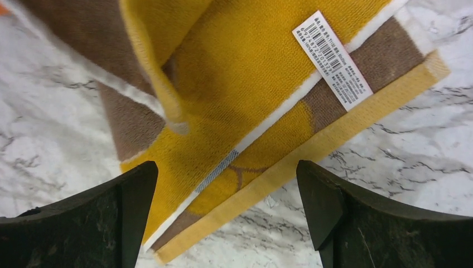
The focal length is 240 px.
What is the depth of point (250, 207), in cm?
18.2
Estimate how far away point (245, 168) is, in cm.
16.4
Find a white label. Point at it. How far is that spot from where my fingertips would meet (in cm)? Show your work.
Where the fingertips would meet: at (227, 165), depth ≈ 14.9 cm
White label: at (315, 36), depth ≈ 11.8 cm
Ahead = object depth - fingertip depth = 11.8 - 14.9 = -3.1 cm
Right of the fingertips ≈ 4.5 cm
Down from the fingertips ≈ -6.7 cm
Distance = sqrt(ahead^2 + right^2 + down^2) = sqrt((-3.1)^2 + 4.5^2 + (-6.7)^2) = 8.6 cm
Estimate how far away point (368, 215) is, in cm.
7.1
